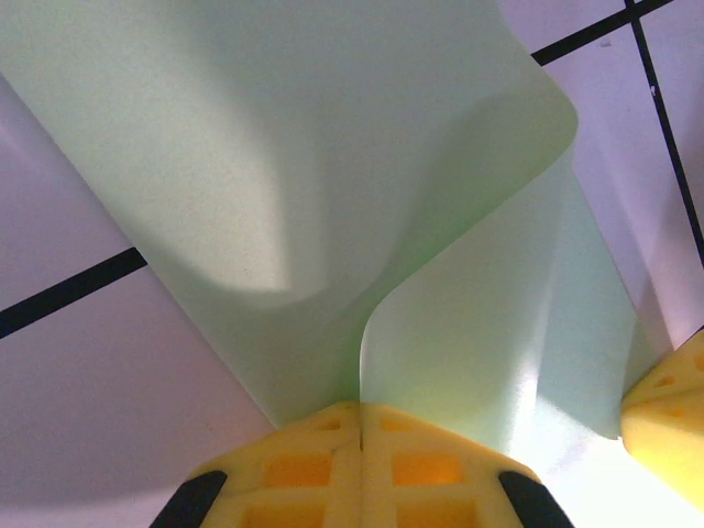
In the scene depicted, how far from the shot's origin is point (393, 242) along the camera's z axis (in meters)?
0.097

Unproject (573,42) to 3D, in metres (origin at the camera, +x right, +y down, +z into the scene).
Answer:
(0.059, -0.059, 0.113)

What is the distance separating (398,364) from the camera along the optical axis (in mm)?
97

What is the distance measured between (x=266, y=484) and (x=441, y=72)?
0.298 ft

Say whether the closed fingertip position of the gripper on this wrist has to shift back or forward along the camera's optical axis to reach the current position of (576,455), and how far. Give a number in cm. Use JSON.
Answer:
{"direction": "forward", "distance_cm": 2.7}

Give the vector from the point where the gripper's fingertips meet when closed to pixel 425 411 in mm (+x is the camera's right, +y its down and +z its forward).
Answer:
(16, -1, 6)

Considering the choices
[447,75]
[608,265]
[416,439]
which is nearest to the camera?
[416,439]

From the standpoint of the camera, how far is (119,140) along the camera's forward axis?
76 mm

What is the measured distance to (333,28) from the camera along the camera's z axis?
0.089 m

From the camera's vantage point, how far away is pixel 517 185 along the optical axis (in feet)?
0.357

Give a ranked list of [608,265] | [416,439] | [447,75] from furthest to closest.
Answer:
[608,265] > [447,75] > [416,439]

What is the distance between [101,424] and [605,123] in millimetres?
140

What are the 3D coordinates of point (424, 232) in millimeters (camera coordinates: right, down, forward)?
(17, -8, 100)

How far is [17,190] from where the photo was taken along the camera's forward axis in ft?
0.233

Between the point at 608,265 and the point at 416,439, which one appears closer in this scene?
the point at 416,439

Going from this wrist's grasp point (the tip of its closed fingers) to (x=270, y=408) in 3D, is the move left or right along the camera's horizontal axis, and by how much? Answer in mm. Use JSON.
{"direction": "left", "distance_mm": 18}

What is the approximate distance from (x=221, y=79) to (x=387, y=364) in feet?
0.220

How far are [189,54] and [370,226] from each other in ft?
0.157

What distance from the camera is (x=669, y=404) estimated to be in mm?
115

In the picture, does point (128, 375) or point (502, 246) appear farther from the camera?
point (502, 246)

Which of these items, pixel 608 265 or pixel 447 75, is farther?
pixel 608 265

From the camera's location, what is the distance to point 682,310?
0.135m

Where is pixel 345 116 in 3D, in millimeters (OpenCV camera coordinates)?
(-1, -32, 91)

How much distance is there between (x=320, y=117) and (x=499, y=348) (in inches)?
2.73

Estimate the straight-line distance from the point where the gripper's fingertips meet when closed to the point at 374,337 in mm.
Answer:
19

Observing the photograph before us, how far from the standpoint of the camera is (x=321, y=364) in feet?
0.302

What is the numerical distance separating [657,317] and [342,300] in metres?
0.103
